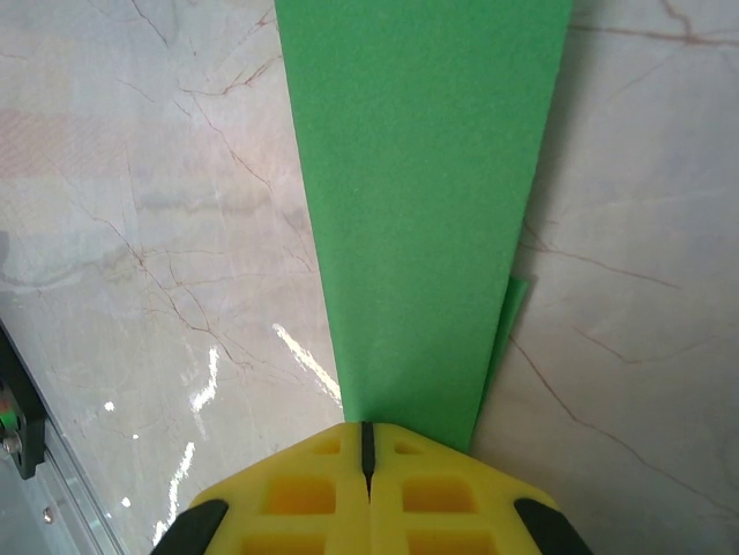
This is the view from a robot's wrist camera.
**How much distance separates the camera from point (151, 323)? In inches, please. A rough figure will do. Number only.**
6

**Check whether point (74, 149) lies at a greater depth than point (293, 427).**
yep

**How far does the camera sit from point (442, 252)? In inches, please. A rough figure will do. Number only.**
3

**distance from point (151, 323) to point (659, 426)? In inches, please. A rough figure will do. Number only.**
6

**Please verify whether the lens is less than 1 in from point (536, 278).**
nope

